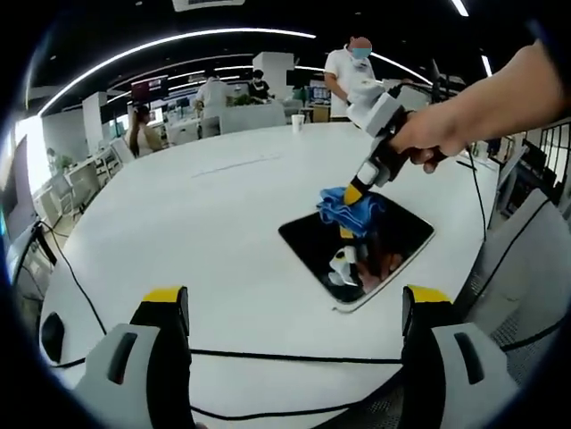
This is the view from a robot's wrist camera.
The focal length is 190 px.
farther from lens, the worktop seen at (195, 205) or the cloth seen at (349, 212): the worktop
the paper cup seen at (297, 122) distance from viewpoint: 39.4 inches
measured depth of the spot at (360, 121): 9.2 inches
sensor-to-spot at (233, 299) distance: 7.8 inches
